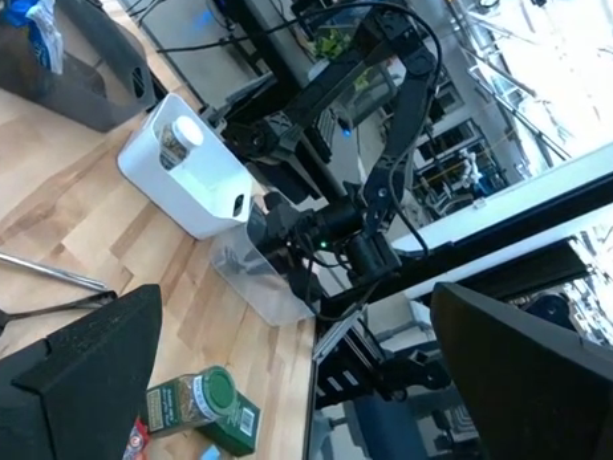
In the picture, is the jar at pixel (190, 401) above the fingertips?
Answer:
no
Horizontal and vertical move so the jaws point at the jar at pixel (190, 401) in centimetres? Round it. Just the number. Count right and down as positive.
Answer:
[-7, 22]
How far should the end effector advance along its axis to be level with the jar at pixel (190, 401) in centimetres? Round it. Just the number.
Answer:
21
